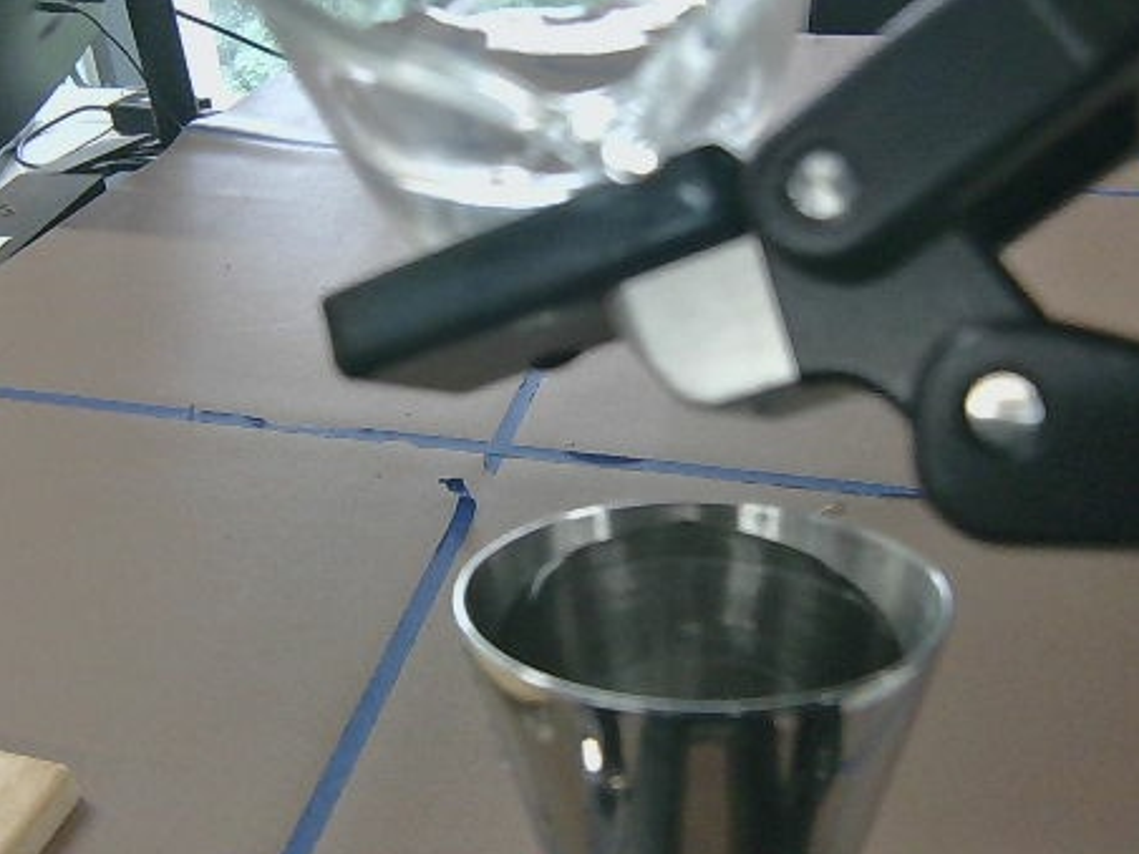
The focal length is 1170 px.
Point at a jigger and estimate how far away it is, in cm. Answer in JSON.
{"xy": [704, 673], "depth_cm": 20.1}
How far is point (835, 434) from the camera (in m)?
0.615
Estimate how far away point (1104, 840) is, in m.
0.402
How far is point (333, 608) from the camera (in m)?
0.510
